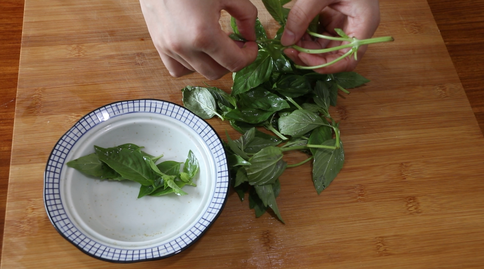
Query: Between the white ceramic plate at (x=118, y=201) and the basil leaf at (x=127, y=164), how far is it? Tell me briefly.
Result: Best guess: 0.043 m.
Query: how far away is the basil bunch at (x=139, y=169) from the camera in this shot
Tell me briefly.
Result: 0.470 m, roughly.
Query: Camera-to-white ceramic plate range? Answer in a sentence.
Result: That's 0.481 m.
